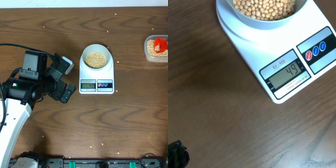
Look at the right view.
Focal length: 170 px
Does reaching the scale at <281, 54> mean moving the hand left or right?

right

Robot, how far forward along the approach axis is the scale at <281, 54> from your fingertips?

7.8 in

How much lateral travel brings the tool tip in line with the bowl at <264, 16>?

0.3 in left

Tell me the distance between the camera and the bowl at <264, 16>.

9.4 in

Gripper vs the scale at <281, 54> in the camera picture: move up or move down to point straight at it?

up

